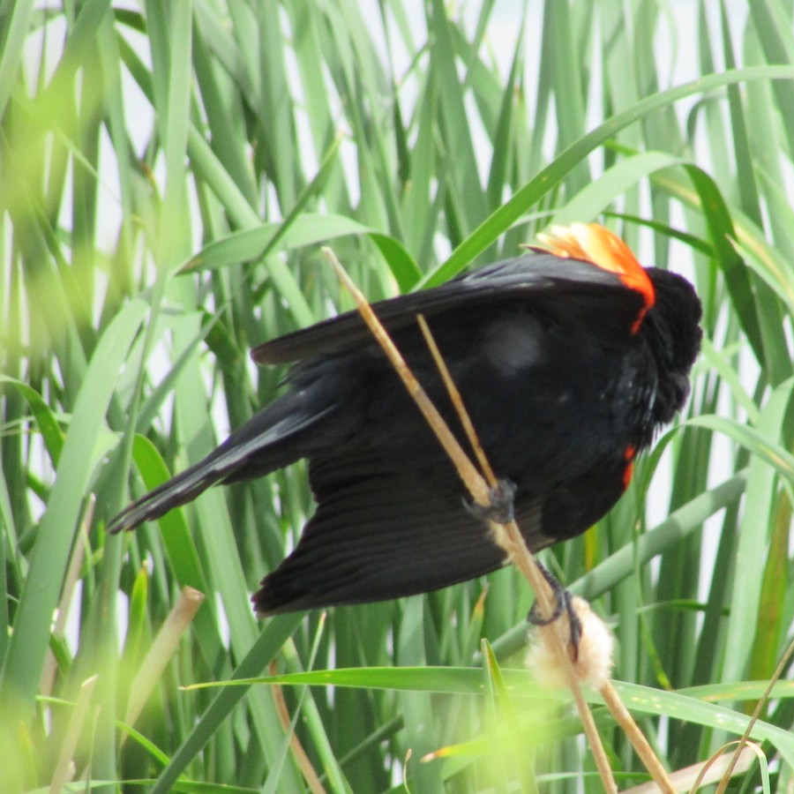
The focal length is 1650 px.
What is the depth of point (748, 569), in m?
0.559
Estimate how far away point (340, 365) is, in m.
0.537
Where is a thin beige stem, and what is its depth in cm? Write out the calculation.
Pixel: (459, 403)
Opposite edges: (420, 314), (494, 486)
Size in pixels = sqrt((494 - 420)^2 + (486 - 314)^2) = 187 px
True size ≈ 5.0 cm
Distance = focal length * true size / size in pixels = 1650 * 5.0 / 187 = 44.1 cm
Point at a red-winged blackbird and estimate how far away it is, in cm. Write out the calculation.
Pixel: (522, 398)
Opposite edges: (116, 529), (695, 301)
Size in pixels = sqrt((695 - 116)^2 + (529 - 301)^2) = 622 px
True size ≈ 20.4 cm
Distance = focal length * true size / size in pixels = 1650 * 20.4 / 622 = 54.1 cm
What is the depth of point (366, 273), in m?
0.632
